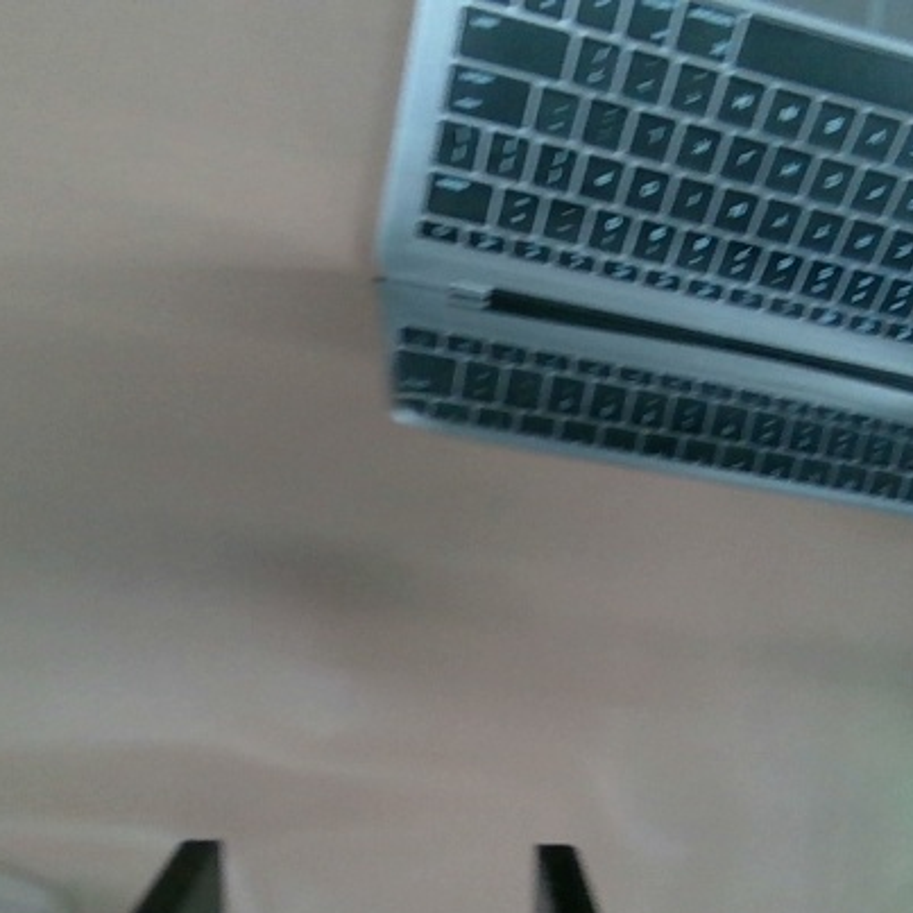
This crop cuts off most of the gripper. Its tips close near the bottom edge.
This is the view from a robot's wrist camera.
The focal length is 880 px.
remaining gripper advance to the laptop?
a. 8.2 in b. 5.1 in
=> a. 8.2 in
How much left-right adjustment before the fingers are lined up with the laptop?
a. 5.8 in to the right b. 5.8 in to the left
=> a. 5.8 in to the right
